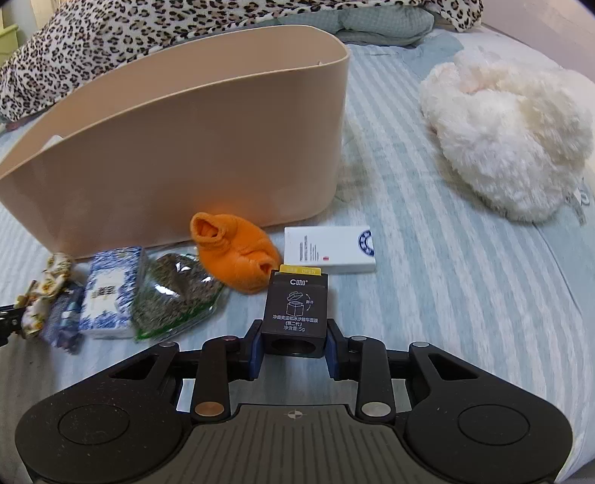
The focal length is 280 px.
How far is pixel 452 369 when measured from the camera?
73mm

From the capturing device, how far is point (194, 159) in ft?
0.471

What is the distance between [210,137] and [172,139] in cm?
2.0

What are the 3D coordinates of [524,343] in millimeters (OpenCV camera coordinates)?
(164, 69, 144)

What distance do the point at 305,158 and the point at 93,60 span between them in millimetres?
719

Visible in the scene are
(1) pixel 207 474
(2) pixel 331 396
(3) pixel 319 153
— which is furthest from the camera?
(3) pixel 319 153

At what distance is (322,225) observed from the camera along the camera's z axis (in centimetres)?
21.2

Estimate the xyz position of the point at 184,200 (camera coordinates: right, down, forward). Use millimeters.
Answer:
(-71, -27, 168)

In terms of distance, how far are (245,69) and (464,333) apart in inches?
12.66

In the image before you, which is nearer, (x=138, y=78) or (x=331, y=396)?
(x=331, y=396)

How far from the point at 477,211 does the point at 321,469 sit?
24.9 cm

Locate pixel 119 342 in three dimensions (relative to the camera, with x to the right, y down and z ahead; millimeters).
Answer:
(-123, 67, 158)

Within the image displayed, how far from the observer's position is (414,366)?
0.078 meters

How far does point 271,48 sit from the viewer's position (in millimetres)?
253

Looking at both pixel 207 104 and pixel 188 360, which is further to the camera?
pixel 207 104

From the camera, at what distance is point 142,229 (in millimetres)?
184

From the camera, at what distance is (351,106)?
0.326 metres

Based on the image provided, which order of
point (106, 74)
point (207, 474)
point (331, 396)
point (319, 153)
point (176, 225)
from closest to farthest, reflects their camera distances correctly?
point (207, 474) < point (331, 396) < point (319, 153) < point (176, 225) < point (106, 74)

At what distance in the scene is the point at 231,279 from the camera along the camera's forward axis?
0.550 ft

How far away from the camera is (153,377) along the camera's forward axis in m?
0.065

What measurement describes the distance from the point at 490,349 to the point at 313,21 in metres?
0.712

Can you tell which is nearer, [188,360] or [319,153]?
[188,360]

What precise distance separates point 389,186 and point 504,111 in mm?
131
